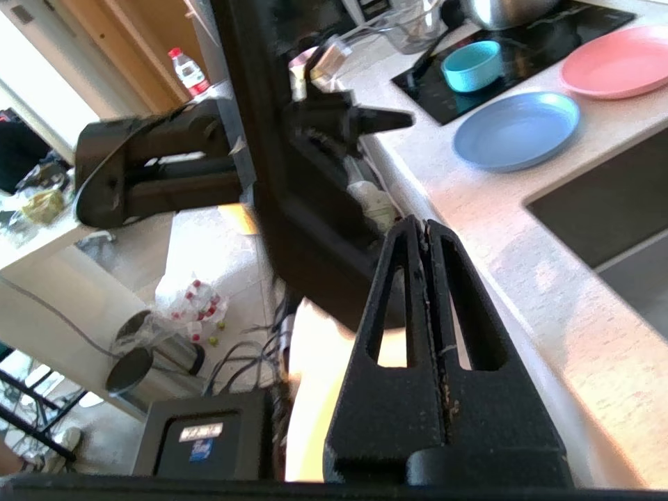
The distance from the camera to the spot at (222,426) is 0.493 m.
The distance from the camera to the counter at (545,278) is 0.515 m.
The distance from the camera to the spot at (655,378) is 0.387 m.
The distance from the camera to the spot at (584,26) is 0.869 m.
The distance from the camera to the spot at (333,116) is 0.577 m.
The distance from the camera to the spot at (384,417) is 0.069 m.
